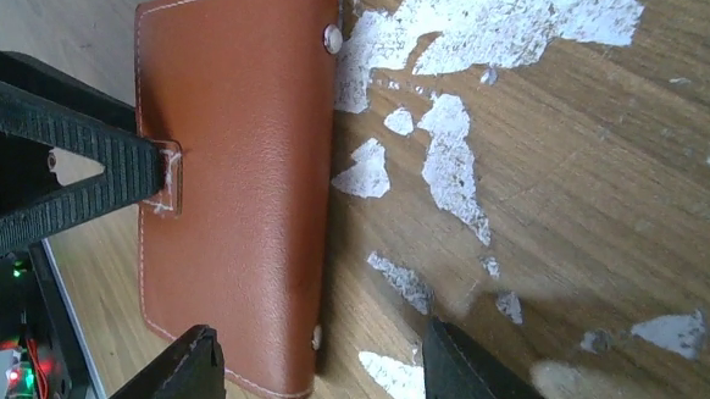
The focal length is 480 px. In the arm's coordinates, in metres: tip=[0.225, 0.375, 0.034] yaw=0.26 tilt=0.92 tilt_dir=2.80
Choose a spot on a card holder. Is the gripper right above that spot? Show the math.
Card holder: pixel (237, 67)
Where the gripper would land: (391, 329)
Error right in the image ≈ -0.029 m
Error up in the image ≈ 0.062 m
Image right, in the arm's axes = (cos(yaw), sin(yaw)) = (cos(0.26), sin(0.26)) = (0.966, 0.257)
Image up, in the arm's axes = (-sin(yaw), cos(yaw)) = (-0.257, 0.966)
Move = error right × image right + error up × image up = -0.029 × (0.966, 0.257) + 0.062 × (-0.257, 0.966) = (-0.044, 0.052) m
New position = tip + move = (0.225, 0.375) + (-0.044, 0.052) = (0.181, 0.427) m
Distance to move = √((-0.044)² + 0.052²) = 0.068 m
Lined up (within 0.02 m)? 0.068 ≥ 0.02, so no
